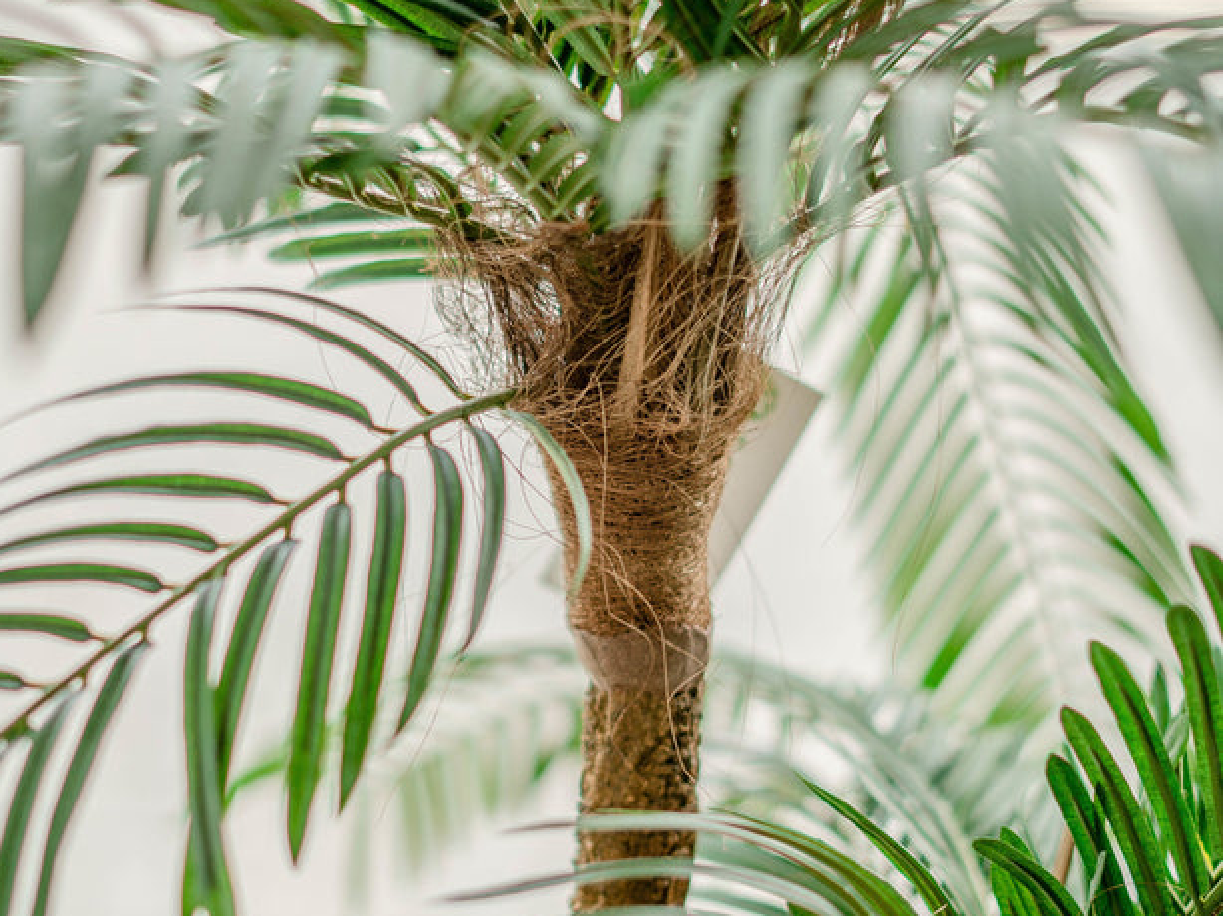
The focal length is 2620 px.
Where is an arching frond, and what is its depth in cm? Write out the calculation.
Location: (998, 437)
Endpoints: (967, 164), (1032, 717)
Size in pixels = √((1032 - 967)² + (717 - 164)²) = 557 px
Physical size ≈ 28.5 cm
Distance = focal length × physical size / size in pixels = 2620 × 28.5 / 557 = 134.1 cm
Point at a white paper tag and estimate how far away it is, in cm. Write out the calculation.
Location: (747, 468)
Endpoints: (560, 588), (817, 391)
Size in pixels = √((817 - 560)² + (588 - 391)²) = 324 px
Physical size ≈ 13.0 cm
Distance = focal length × physical size / size in pixels = 2620 × 13.0 / 324 = 105.1 cm
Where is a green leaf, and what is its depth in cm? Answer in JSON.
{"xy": [208, 795], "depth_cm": 85.0}
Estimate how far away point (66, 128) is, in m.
0.734
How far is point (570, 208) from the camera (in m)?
0.916
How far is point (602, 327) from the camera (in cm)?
94.9
